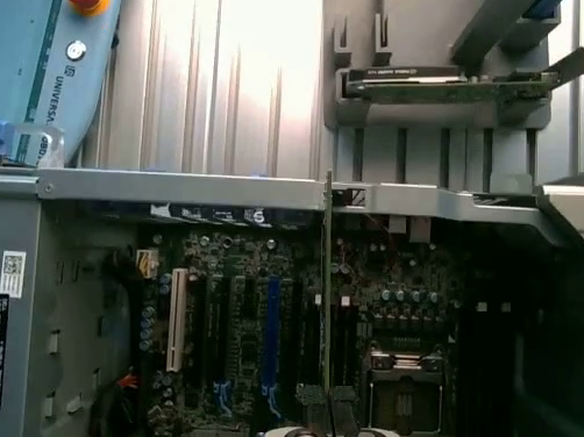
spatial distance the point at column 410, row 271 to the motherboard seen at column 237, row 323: 0.156 m
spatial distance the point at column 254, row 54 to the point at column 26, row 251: 0.269 m
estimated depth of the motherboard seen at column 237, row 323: 0.397 m
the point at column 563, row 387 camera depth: 0.309 m
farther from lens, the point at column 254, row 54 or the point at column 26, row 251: the point at column 254, row 54
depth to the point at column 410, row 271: 0.395 m
